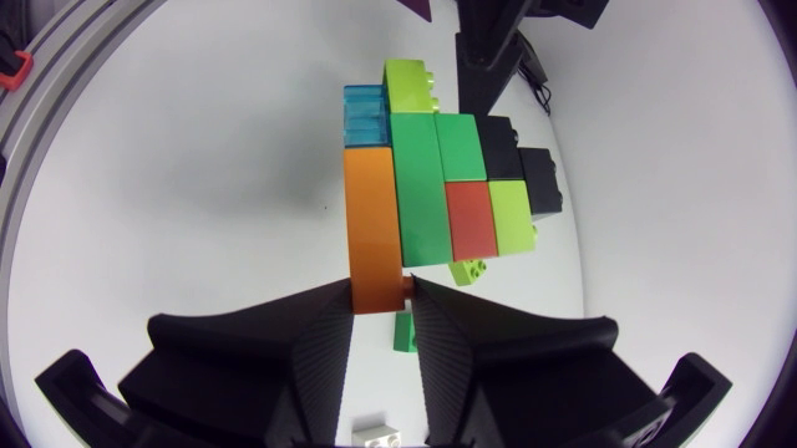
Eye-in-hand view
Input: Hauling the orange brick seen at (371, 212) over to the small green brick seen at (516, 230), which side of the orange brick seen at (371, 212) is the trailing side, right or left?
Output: left
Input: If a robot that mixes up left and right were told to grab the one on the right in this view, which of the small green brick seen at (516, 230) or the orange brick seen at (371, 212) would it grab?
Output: the orange brick
